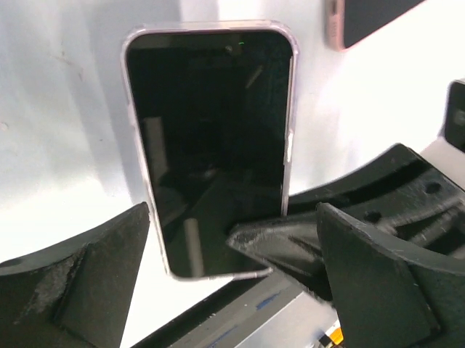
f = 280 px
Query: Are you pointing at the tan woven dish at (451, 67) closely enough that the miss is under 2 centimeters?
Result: no tan woven dish in this image
Query: The gripper tips — how far from the phone at (211, 138)?
Result: 4.0 centimeters
